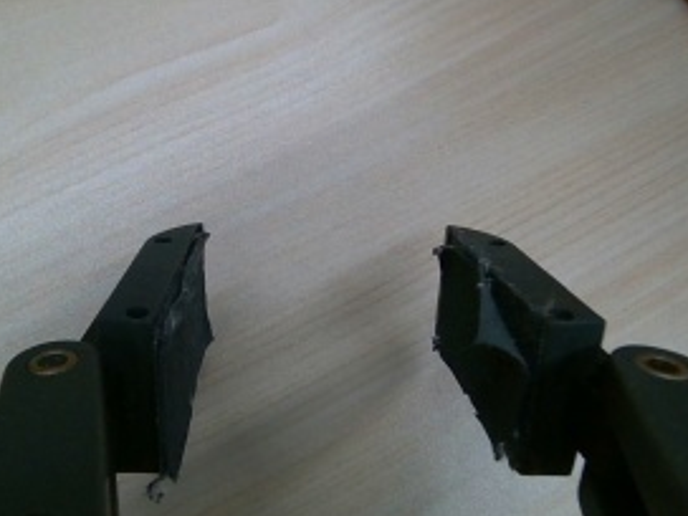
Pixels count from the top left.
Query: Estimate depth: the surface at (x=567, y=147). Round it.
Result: Estimated at 0.14 meters.
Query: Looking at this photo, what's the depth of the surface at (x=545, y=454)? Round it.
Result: Looks like 0.08 meters.
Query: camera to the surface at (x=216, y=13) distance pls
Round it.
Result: Depth: 0.13 meters.
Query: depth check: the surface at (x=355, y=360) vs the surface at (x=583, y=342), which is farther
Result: The surface at (x=355, y=360).
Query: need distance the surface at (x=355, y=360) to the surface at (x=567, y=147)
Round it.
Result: Around 0.08 meters.
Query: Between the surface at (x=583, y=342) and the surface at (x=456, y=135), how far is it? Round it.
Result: Estimated: 0.08 meters.
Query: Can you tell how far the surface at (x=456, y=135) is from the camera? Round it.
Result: I'd estimate 0.14 meters.
